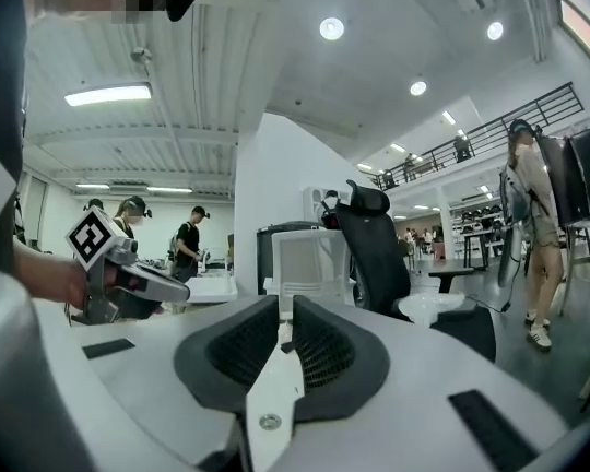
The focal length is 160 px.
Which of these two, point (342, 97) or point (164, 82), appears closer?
point (164, 82)

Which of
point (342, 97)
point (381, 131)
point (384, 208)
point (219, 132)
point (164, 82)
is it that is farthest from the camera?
point (381, 131)

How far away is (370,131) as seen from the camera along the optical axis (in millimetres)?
5447

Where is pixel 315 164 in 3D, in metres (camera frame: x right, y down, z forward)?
(0.443, -1.510, 3.301)

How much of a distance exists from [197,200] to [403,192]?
6.605 m

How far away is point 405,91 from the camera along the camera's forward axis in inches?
133.26

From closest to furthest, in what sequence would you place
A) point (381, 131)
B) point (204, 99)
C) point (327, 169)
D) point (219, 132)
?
point (204, 99)
point (219, 132)
point (327, 169)
point (381, 131)

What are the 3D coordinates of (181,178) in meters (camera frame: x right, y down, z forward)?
(-2.743, -1.343, 3.348)

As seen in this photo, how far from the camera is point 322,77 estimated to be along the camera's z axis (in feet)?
10.728

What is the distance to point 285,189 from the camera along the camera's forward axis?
2.951m

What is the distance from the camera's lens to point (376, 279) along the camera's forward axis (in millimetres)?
666

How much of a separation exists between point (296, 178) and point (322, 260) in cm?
248.2

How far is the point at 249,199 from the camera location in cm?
193.3

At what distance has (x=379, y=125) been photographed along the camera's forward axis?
5.022 meters

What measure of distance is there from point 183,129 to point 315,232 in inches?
103.55

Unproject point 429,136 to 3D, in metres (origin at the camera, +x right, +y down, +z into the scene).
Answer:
(4.543, -3.139, 4.058)

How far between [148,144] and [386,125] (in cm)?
708.2

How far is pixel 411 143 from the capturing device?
482.1cm

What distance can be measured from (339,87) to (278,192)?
12.931 feet

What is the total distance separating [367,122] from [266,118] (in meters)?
4.531

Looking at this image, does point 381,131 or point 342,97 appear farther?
point 381,131

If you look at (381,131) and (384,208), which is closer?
(384,208)

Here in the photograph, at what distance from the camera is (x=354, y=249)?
2.209 ft
